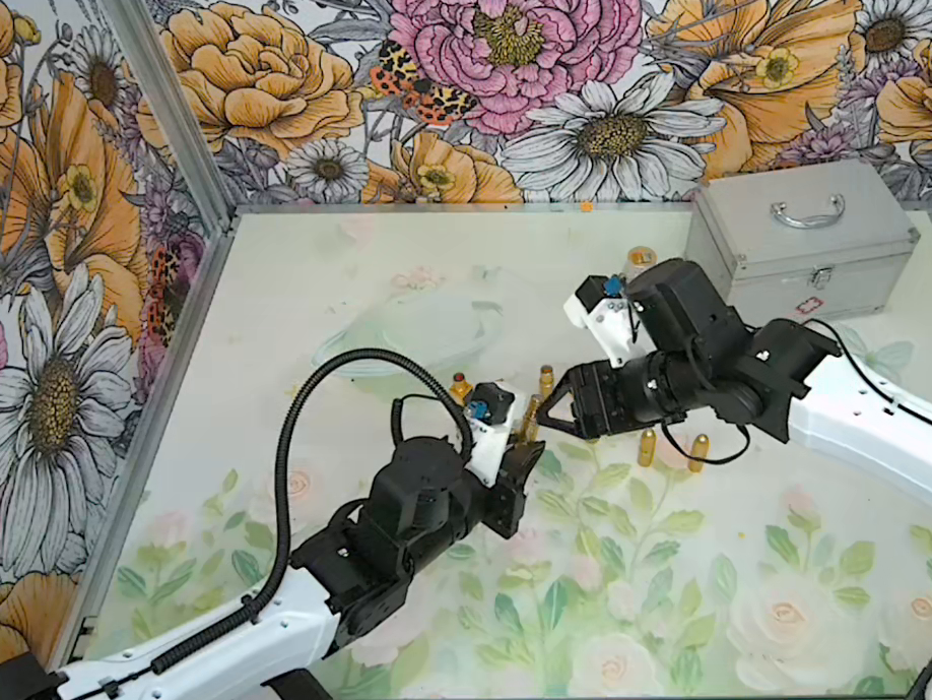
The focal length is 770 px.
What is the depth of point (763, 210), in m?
1.019
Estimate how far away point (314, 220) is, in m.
1.250
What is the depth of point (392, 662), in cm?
81.6
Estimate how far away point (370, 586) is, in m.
0.605
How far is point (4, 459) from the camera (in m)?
0.788
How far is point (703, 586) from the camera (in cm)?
86.2
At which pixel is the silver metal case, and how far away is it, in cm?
(842, 233), 100.4 cm
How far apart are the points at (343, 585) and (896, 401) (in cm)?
43.1
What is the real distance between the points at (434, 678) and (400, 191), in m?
0.736
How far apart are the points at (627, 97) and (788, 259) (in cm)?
33.1
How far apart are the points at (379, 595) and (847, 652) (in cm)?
52.1
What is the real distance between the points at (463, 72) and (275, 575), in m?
0.720
